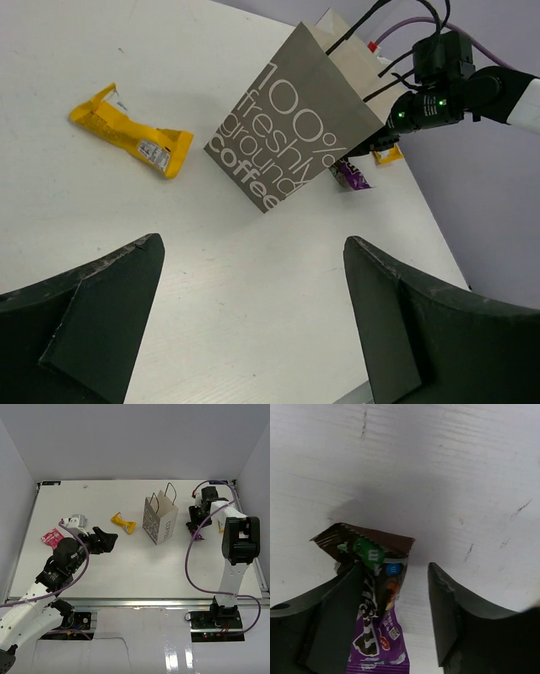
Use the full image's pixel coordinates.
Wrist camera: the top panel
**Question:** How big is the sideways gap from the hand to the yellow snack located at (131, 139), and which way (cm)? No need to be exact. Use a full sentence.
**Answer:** Lining my fingers up with the yellow snack located at (131, 139) takes a sideways move of 15 cm to the left.

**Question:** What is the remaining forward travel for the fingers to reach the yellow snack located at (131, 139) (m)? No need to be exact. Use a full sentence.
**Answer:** Measured along the approach axis, the fingertips are short of the yellow snack located at (131, 139) by 0.22 m.

